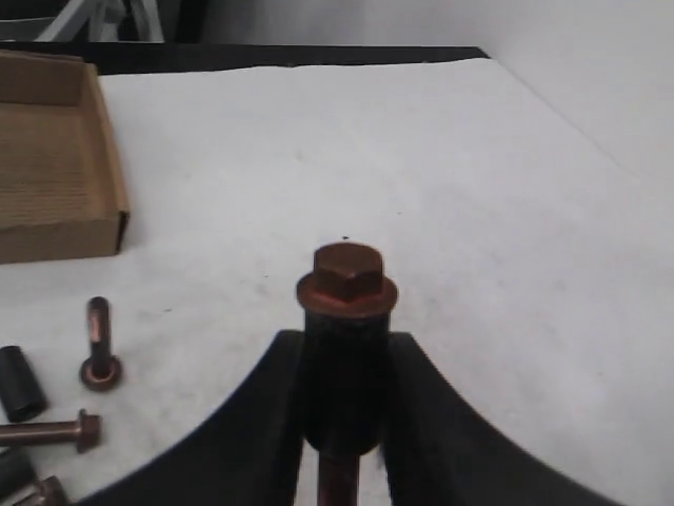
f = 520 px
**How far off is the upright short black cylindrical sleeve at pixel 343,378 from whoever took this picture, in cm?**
Roughly 10.3 cm.

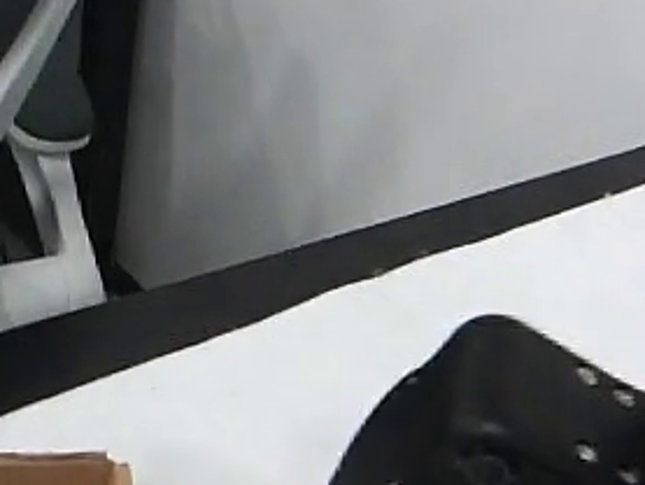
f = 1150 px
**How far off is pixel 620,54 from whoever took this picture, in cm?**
Roughly 95.0 cm.

